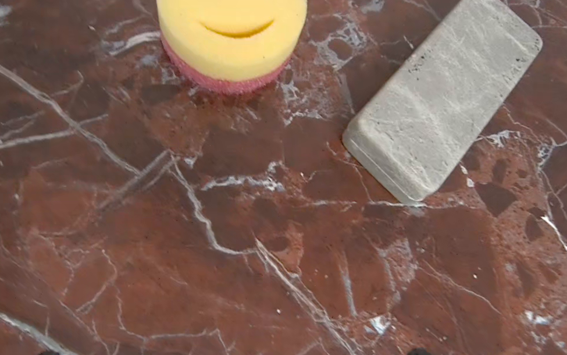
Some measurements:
Please verify whether the lens is less than 0.2 m from the grey stone block @ (442, 92).
A: Yes B: No

B: No

Work out whether the spot at pixel (427, 26) or the yellow smiley sponge @ (231, 14) is the more distant one.
A: the yellow smiley sponge @ (231, 14) B: the spot at pixel (427, 26)

B: the spot at pixel (427, 26)

The spot at pixel (196, 83) — depth?
A: 0.269 m B: 1.110 m C: 2.254 m D: 0.546 m

A: 0.269 m

Depth to the spot at pixel (552, 36), please.
A: 3.152 m B: 0.367 m C: 0.751 m D: 1.539 m

B: 0.367 m

